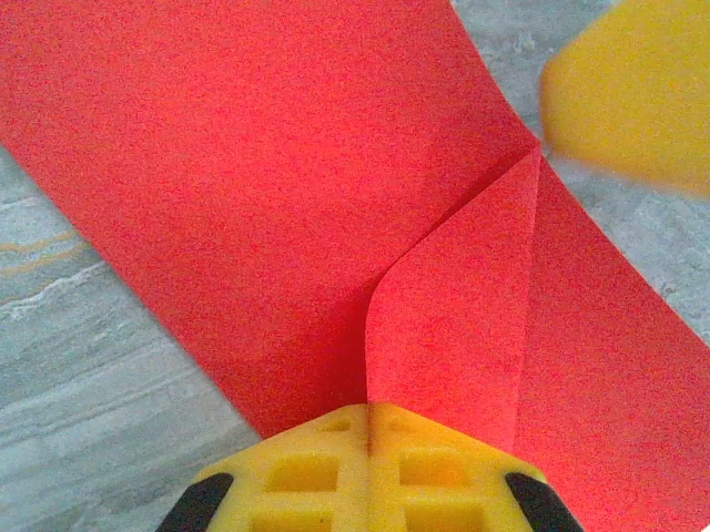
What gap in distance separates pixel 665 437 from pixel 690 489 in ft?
0.065

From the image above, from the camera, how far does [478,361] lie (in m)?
0.103

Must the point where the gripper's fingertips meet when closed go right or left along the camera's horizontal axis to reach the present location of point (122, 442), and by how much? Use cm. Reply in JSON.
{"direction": "left", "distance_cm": 4.4}

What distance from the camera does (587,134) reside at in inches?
2.39

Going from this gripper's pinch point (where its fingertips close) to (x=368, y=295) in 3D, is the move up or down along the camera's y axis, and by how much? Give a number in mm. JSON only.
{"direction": "up", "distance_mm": 29}

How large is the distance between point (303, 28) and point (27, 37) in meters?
0.049

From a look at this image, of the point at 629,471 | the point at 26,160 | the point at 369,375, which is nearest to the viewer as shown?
the point at 26,160

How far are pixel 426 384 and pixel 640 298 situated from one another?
0.238 ft

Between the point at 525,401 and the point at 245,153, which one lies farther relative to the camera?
the point at 525,401

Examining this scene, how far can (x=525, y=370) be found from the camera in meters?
0.108

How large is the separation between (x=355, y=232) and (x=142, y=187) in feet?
0.138

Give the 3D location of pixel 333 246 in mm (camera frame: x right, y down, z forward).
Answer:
(-6, -4, 92)

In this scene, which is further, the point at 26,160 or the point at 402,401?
the point at 402,401

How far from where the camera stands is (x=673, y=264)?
0.135m

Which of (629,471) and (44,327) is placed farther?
(629,471)

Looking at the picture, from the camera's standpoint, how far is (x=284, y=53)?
0.290 feet

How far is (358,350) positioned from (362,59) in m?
0.063

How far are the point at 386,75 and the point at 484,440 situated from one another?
8.7 cm

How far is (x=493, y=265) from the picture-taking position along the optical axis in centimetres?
10.5

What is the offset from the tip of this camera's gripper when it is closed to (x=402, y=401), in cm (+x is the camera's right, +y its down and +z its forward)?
(0.8, -0.5, 0.3)

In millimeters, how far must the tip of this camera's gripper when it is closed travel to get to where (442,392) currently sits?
19

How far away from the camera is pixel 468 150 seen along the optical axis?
0.104 m

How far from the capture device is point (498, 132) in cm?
10.7

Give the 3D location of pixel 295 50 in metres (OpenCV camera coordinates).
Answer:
(-0.013, -0.045, 0.089)

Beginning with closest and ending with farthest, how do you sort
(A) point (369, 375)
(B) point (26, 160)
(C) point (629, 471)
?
(B) point (26, 160)
(A) point (369, 375)
(C) point (629, 471)

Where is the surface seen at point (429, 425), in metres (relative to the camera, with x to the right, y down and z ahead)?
(0.013, 0.029, 0.079)

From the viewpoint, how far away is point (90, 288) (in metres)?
0.076
